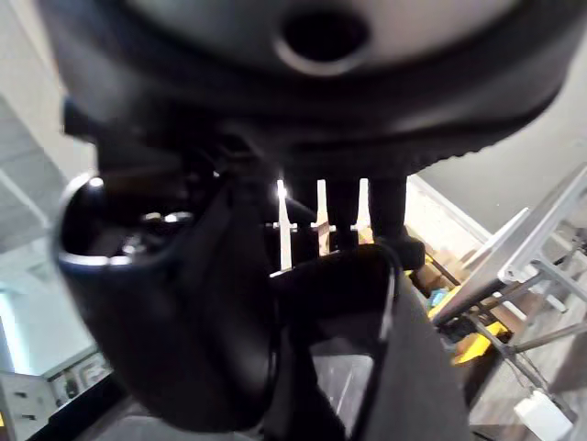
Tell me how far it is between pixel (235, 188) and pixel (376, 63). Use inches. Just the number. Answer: 1.4
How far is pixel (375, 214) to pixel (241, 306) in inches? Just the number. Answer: 2.8
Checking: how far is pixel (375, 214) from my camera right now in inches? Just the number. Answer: 4.5
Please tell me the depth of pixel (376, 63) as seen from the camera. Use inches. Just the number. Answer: 1.8
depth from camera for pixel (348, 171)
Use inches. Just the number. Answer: 2.4
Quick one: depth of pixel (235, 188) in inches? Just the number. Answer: 2.4
